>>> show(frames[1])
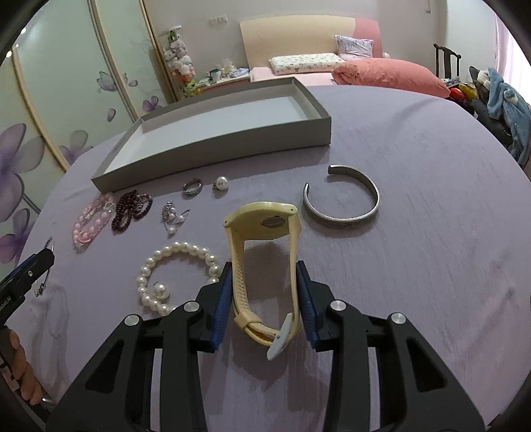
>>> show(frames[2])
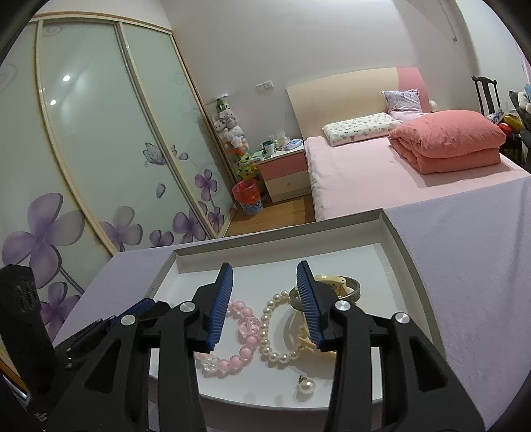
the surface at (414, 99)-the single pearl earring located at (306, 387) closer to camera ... single pearl earring located at (306, 387)
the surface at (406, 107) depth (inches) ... 54.3
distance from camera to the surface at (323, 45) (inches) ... 54.9
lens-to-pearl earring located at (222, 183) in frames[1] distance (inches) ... 7.4
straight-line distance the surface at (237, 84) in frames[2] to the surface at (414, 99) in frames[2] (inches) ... 70.2
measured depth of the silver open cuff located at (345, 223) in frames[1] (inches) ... 5.7
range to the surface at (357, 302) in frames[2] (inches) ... 6.8
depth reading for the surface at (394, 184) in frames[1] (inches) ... 6.5
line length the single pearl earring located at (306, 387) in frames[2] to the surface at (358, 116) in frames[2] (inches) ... 81.5
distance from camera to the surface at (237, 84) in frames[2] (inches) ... 69.2
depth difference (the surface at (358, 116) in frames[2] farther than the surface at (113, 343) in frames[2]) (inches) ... 63.3
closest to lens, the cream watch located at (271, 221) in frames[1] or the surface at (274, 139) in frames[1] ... cream watch located at (271, 221) in frames[1]
